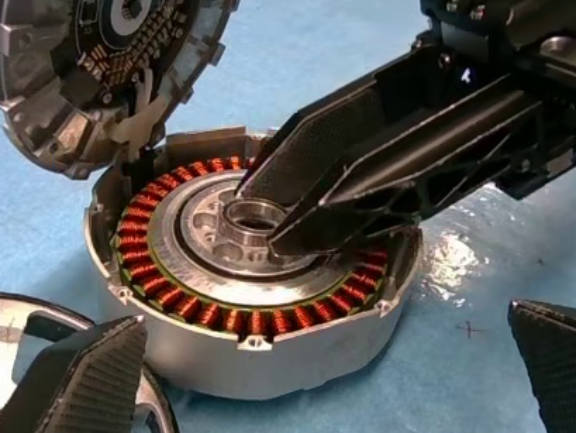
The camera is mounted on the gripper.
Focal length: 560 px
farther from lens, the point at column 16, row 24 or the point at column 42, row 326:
point at column 42, row 326
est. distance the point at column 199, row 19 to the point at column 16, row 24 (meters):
0.072
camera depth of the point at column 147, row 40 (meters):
0.152
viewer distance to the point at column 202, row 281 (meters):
0.142
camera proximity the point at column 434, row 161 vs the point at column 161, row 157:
point at column 434, row 161
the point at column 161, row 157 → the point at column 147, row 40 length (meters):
0.040
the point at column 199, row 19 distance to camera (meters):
0.167
